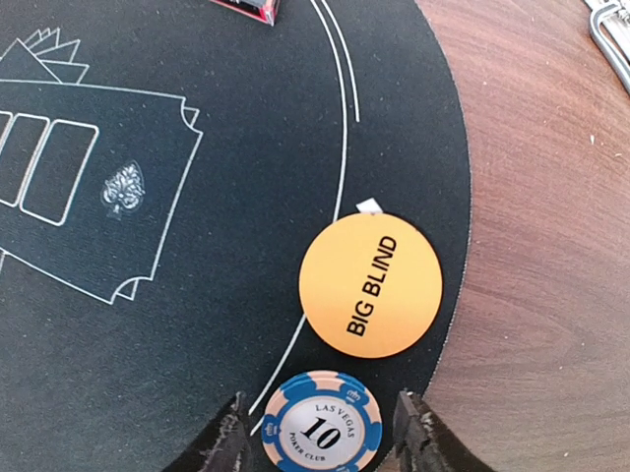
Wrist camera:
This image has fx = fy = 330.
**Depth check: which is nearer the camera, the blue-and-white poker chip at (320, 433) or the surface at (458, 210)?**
the blue-and-white poker chip at (320, 433)

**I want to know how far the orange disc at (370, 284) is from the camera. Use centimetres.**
approx. 11 centimetres

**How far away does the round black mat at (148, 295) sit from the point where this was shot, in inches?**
approx. 4 inches

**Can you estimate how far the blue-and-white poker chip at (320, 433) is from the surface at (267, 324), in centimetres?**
approx. 4 centimetres

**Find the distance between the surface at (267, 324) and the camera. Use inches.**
approx. 4 inches

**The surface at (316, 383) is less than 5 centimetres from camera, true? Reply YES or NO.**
NO

